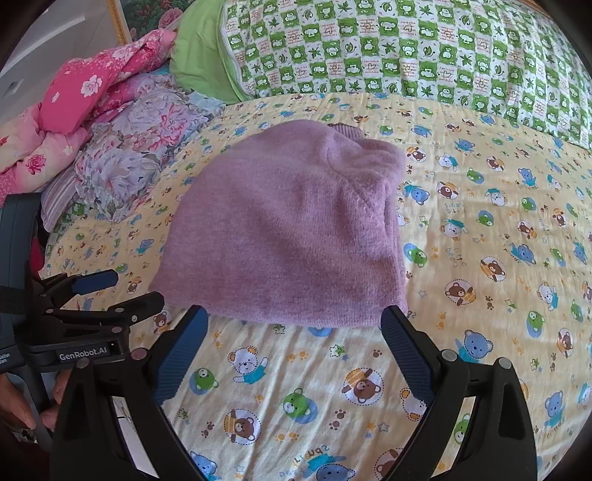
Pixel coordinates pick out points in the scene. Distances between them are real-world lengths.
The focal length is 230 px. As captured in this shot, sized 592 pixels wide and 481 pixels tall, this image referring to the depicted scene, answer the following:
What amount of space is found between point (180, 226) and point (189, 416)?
18.1 centimetres

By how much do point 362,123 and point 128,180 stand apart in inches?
20.08

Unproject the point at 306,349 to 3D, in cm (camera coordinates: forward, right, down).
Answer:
(17.0, 1.0, 8.4)

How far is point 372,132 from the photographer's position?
1.033ft

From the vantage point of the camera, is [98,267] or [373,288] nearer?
[373,288]

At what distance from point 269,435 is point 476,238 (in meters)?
0.271

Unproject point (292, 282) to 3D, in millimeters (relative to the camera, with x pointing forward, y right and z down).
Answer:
(166, -1, 28)

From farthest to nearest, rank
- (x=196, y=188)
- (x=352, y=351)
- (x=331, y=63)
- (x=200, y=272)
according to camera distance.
(x=331, y=63)
(x=196, y=188)
(x=200, y=272)
(x=352, y=351)

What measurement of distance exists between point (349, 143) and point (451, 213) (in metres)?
0.154

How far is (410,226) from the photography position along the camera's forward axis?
0.756 feet

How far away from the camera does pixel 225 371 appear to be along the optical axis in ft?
0.543

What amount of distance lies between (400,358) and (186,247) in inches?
7.64

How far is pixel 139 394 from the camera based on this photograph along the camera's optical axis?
4.6cm

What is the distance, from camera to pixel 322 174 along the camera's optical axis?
0.198 meters

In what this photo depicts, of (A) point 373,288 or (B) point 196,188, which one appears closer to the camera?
(A) point 373,288

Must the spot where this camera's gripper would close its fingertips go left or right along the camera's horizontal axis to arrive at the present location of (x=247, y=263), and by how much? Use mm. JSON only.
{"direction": "left", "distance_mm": 38}

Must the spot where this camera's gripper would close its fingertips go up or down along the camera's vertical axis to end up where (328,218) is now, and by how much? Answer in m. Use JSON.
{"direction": "up", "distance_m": 0.058}

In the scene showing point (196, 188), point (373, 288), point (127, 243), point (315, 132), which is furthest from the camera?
point (127, 243)

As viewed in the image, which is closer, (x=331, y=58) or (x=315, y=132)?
(x=315, y=132)

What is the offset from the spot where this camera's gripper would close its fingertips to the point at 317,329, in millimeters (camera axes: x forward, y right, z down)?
(51, 19, 34)

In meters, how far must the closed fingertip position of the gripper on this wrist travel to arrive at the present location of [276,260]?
0.053

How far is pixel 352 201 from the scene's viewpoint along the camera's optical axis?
170 millimetres

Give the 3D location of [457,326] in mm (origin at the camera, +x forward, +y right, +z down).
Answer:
(142, 134, 66)

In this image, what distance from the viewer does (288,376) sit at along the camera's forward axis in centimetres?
15.7

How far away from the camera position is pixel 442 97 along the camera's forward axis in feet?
1.041

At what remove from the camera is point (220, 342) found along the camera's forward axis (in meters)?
0.184

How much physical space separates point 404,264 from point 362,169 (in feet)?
0.330
